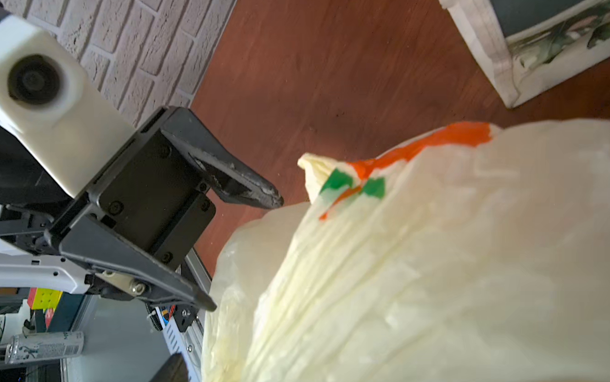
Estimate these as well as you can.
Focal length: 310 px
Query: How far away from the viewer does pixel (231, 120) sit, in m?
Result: 0.552 metres.
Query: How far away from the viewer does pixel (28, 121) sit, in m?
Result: 0.134 metres.
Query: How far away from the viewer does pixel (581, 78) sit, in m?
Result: 0.254 metres.
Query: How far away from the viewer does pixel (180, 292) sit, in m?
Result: 0.152 metres.
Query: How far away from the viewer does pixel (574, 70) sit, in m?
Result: 0.255 metres.
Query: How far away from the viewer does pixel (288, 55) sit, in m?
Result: 0.485 metres.
